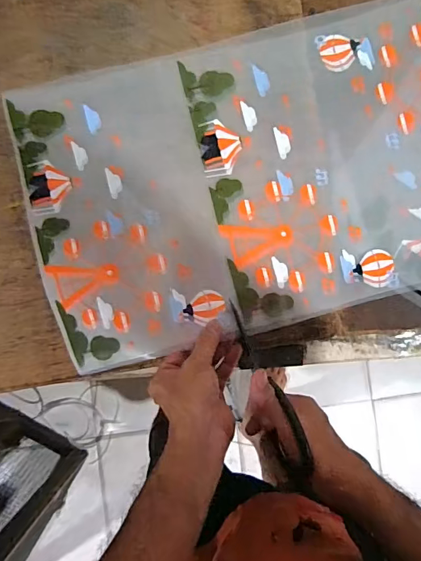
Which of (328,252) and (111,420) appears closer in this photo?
(328,252)

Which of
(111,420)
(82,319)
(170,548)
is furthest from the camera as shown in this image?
(111,420)

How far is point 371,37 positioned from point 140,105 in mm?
285

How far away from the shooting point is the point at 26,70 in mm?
522

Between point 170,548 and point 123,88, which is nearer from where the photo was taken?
point 170,548

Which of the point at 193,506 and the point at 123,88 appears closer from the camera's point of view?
the point at 193,506

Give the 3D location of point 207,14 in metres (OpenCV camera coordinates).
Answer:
(-0.003, -0.318, 0.516)

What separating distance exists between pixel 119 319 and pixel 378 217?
1.054 feet

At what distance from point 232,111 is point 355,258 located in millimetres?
226

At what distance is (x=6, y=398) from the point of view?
4.143ft

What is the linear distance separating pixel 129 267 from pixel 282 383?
86.2 centimetres

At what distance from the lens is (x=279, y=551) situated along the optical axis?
40.2 centimetres

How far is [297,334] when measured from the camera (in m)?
0.50

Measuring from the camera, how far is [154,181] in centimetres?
51.6

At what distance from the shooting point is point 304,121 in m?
0.51

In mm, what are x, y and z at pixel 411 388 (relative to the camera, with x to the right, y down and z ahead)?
(666, 357, 1403)

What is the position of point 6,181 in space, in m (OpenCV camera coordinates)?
(-0.236, -0.116, 0.525)

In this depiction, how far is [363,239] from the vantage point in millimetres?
503

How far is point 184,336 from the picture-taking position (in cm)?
48.2

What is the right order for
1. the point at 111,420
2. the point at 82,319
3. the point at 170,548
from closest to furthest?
the point at 170,548
the point at 82,319
the point at 111,420

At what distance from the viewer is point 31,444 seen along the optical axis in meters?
1.27

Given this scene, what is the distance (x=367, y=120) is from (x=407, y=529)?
1.388 ft

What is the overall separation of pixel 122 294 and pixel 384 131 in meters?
0.36
